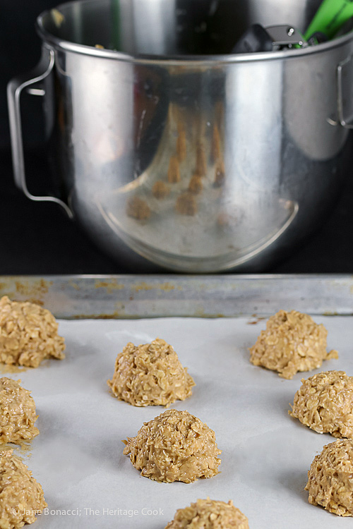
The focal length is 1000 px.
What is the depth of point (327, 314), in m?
0.656
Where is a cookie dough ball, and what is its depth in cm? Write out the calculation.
Pixel: (174, 448)
Opposite edges: (126, 446), (221, 451)
Size in pixels = √((221 - 126)² + (451 - 446)²) = 95 px
Physical size ≈ 5.1 cm
Distance = focal length · physical size / size in pixels = 1000 · 5.1 / 95 = 53.7 cm
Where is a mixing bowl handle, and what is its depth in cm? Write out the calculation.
Pixel: (17, 124)
Opposite edges: (28, 197), (44, 53)
Size in pixels = √((44 - 28)² + (197 - 53)²) = 145 px
Physical size ≈ 9.5 cm
Distance = focal length · physical size / size in pixels = 1000 · 9.5 / 145 = 65.5 cm
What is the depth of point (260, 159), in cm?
63.1
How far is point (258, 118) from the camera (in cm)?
62.1
